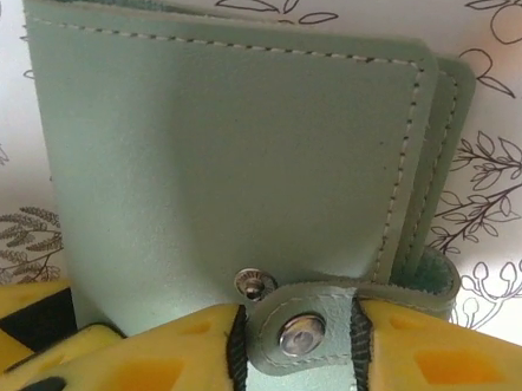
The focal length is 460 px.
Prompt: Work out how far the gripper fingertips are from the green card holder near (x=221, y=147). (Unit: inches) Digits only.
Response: 1.6

